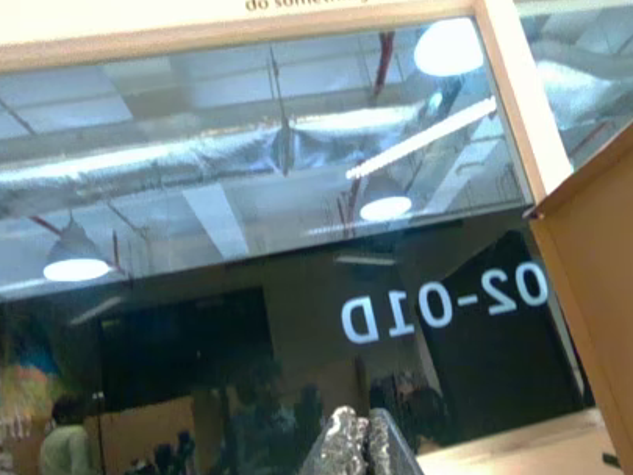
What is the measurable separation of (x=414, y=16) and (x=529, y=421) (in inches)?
32.57

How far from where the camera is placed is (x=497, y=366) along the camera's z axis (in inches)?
36.68

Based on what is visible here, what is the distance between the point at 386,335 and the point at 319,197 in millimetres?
327

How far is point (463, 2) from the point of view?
41.01 inches

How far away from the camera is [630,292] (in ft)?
2.13

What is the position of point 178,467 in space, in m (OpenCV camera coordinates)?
(-0.237, 0.402, 0.901)

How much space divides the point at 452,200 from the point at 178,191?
0.58 meters

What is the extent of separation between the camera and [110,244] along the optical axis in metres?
1.07

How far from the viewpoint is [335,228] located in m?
1.07

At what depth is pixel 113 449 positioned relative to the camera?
3.009 ft

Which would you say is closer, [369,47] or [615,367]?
[615,367]

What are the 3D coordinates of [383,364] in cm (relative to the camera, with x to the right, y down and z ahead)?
(12.9, 24.0, 94.6)

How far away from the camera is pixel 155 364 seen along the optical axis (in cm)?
97.2

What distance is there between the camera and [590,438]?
0.86m

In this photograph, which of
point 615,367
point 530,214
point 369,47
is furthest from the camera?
point 369,47

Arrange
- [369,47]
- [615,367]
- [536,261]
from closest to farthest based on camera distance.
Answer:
1. [615,367]
2. [536,261]
3. [369,47]

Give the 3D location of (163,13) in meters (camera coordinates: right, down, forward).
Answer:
(-0.274, -0.406, 0.951)

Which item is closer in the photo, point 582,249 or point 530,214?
point 582,249

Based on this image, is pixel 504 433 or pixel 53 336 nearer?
pixel 504 433

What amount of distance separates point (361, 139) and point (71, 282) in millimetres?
659

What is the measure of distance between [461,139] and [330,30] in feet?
1.24

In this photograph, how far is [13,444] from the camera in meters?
0.92

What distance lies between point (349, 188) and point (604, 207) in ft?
1.78
